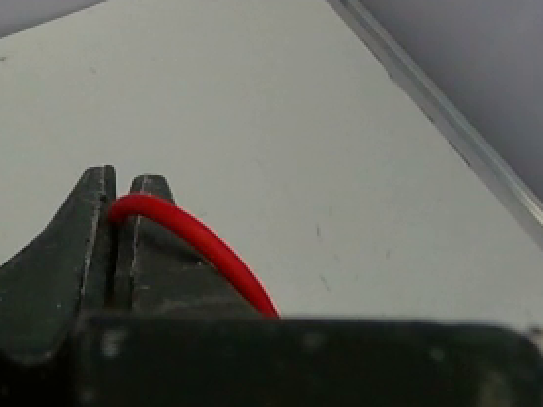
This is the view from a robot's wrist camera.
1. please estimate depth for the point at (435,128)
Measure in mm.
Approx. 739 millimetres
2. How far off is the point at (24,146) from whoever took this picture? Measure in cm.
Approx. 62.1 centimetres
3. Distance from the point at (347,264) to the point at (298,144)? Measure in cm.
Approx. 11.4 centimetres
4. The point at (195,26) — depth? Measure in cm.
Approx. 72.3 centimetres
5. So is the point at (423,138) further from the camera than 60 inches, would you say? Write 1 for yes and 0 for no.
0
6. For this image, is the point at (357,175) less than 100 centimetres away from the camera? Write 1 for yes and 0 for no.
1
